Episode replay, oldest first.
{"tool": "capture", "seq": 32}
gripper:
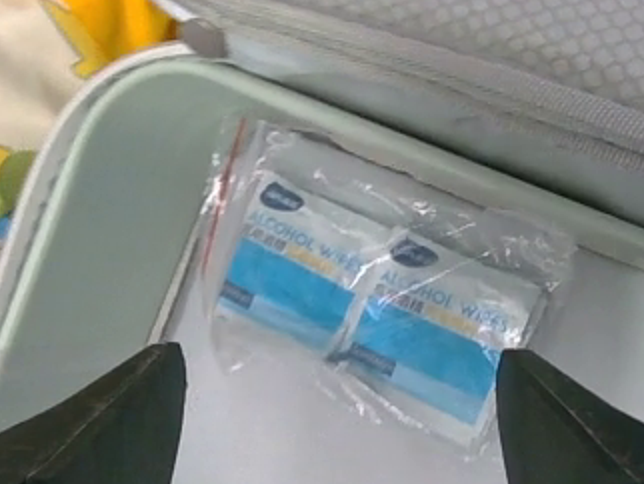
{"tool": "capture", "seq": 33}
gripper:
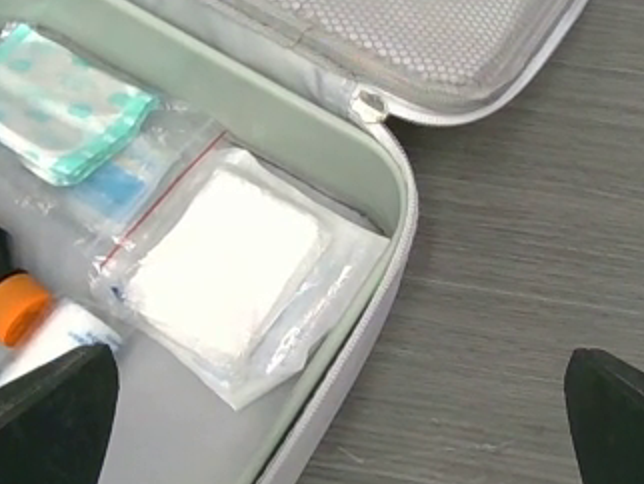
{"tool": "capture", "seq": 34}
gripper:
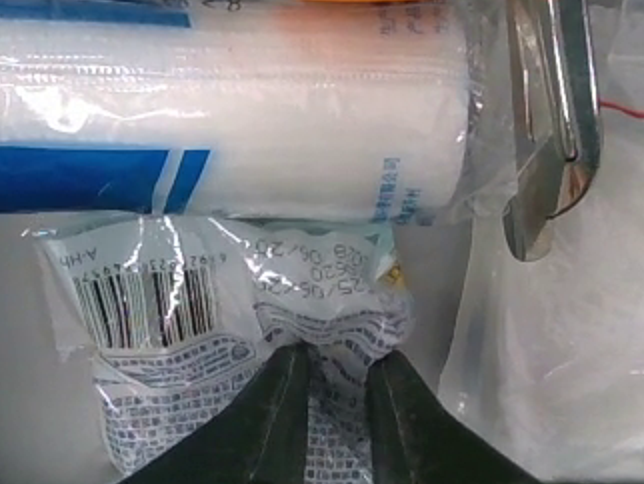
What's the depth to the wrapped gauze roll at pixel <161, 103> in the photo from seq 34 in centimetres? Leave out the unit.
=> 10.8
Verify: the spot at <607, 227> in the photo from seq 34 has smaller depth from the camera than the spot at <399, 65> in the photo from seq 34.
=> No
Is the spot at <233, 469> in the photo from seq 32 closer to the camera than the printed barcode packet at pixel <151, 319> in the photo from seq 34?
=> No
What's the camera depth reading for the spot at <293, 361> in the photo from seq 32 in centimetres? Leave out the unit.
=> 26.8
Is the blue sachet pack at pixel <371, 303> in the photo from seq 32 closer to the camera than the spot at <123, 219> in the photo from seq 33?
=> Yes
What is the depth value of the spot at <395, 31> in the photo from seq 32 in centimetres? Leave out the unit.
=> 16.6
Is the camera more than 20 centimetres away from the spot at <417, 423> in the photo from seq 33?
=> Yes
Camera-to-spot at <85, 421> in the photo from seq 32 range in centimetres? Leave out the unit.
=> 10.4
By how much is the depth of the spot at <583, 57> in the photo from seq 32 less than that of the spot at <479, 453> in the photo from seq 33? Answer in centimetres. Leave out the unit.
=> 18.9
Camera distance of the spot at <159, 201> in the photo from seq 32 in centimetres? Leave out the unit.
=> 25.9
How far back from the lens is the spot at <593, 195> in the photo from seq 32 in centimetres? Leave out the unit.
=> 16.3
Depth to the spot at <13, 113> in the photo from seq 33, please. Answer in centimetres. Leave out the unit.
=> 35.9
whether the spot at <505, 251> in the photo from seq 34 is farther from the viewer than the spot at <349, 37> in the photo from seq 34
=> Yes
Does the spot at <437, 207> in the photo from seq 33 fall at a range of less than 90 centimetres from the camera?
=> Yes
